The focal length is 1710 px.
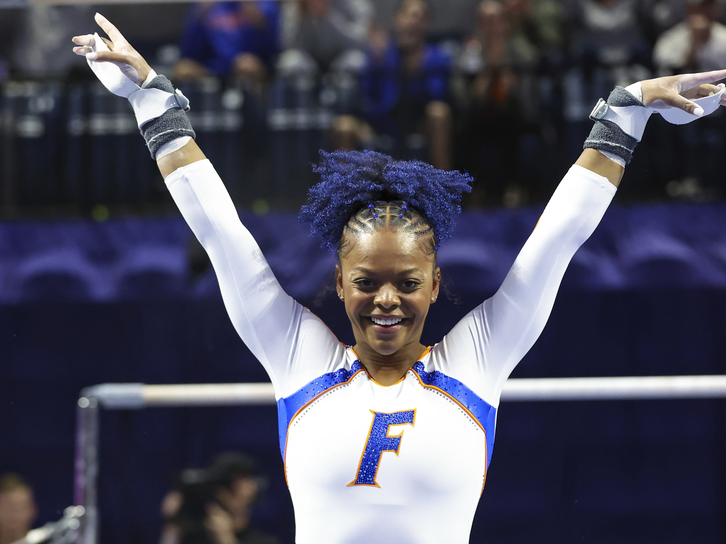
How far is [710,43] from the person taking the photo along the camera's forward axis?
928 cm

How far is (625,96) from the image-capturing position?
3342 mm

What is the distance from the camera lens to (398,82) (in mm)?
9225

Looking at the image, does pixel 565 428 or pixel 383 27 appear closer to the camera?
pixel 565 428

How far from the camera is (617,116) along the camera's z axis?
10.9 ft

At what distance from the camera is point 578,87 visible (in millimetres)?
9229

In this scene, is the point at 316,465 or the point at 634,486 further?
the point at 634,486

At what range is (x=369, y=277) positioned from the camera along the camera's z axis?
3.14 metres

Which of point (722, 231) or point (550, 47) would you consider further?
point (550, 47)

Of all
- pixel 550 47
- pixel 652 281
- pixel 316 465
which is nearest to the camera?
pixel 316 465

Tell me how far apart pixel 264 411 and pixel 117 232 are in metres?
1.19

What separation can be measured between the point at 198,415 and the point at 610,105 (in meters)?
5.37

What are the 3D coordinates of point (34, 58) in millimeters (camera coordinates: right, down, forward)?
(-2136, -1390, 11182)

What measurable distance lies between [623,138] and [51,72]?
24.2 feet

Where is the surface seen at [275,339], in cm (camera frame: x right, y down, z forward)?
(-17, 13, 332)

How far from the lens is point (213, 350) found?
842cm

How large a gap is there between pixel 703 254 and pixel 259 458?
7.80ft

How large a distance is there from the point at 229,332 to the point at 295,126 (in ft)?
4.62

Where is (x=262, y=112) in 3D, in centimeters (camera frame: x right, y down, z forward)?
(-54, -86, 923)

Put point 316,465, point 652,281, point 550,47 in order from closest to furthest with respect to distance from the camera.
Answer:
point 316,465, point 652,281, point 550,47

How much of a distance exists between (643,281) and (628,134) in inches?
195

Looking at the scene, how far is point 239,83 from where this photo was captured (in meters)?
9.28

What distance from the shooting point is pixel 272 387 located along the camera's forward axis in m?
5.44
